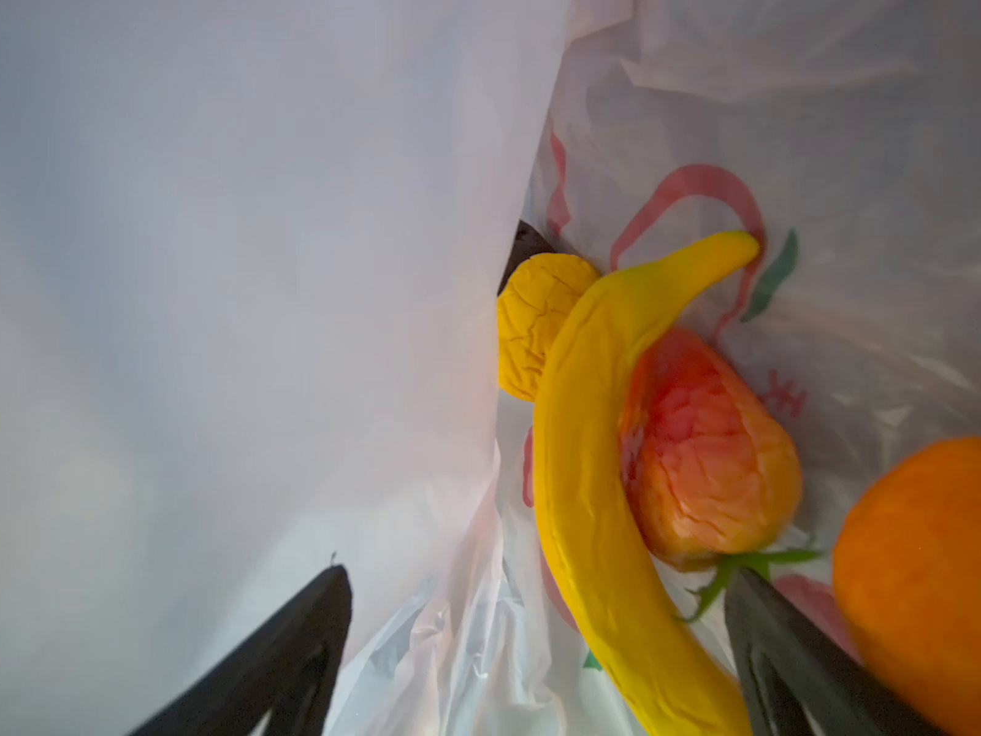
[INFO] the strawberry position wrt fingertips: 4.7cm right, 1.9cm up, 2.6cm forward
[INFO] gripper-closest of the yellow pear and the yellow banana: The yellow banana
